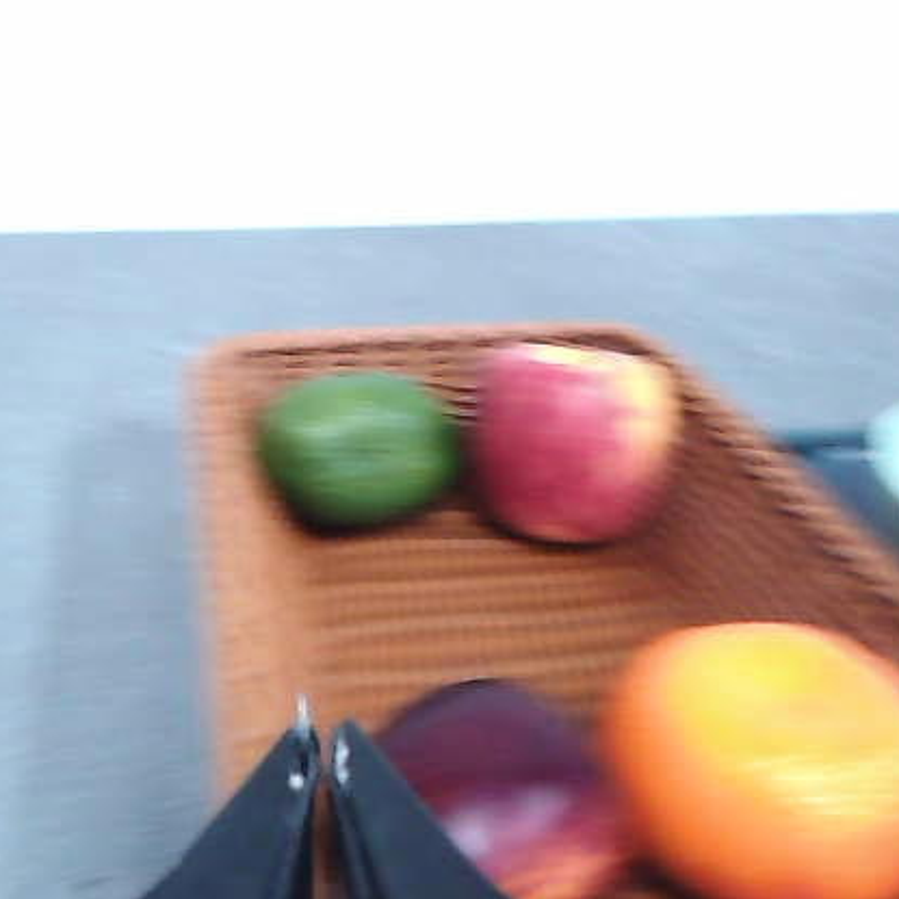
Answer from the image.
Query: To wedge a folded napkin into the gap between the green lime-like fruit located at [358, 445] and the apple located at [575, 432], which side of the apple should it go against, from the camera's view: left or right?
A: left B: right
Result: A: left
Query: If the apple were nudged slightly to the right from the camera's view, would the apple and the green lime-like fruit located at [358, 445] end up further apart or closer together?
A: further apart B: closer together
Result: A: further apart
